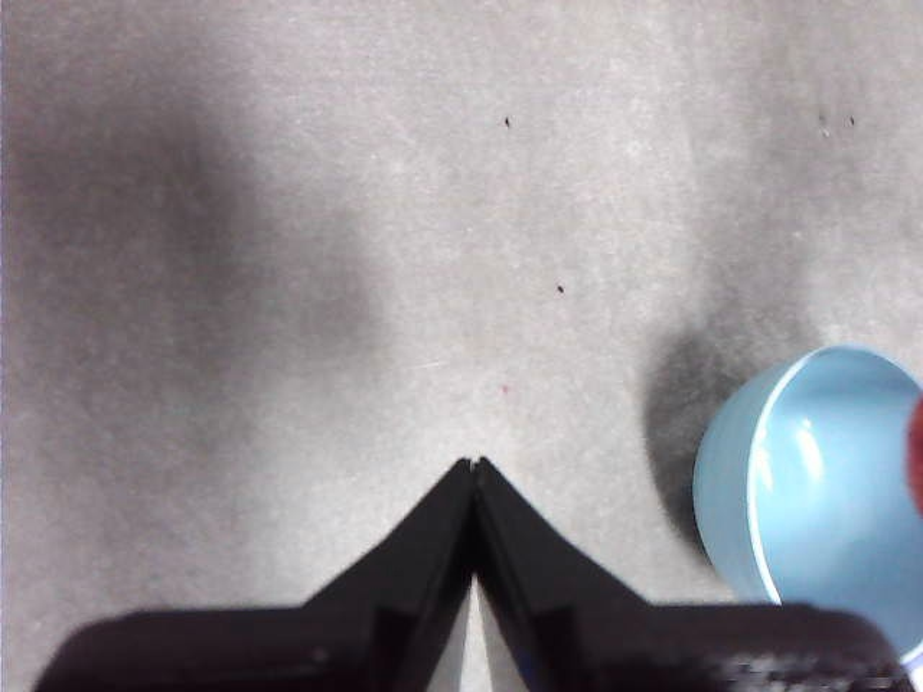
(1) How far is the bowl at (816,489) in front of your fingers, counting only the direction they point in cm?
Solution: 16.6 centimeters
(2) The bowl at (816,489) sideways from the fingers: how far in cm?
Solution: 16.4 centimeters to the right
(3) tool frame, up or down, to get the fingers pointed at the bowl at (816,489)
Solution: down
